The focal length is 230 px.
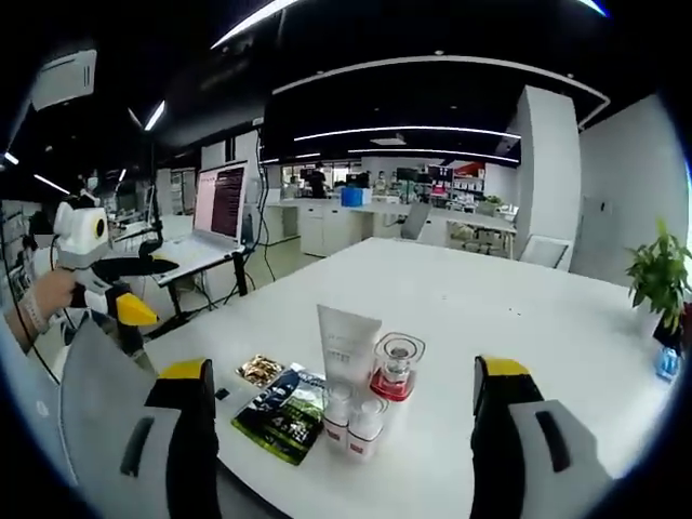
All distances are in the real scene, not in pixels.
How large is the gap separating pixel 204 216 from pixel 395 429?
2.515ft

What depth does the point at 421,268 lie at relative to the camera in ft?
2.633

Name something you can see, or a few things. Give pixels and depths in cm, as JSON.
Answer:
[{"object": "white tube", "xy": [346, 345], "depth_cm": 18.9}]

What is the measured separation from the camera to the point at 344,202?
291.5 centimetres

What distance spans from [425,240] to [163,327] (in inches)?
99.14

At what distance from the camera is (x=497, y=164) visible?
4.183 m

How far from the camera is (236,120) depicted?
1.286 feet

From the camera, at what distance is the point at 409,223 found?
217.9 centimetres

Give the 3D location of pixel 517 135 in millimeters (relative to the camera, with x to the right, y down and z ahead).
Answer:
(3488, -2478, 3057)

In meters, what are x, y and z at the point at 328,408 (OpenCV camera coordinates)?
(-0.014, 0.136, 0.176)

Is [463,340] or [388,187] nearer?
[463,340]

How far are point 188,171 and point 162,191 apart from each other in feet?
2.567

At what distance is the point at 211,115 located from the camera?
418 millimetres

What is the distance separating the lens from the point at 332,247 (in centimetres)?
305.4

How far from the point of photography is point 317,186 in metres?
4.826

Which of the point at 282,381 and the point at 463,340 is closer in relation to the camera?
the point at 282,381

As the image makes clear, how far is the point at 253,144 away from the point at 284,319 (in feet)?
14.992
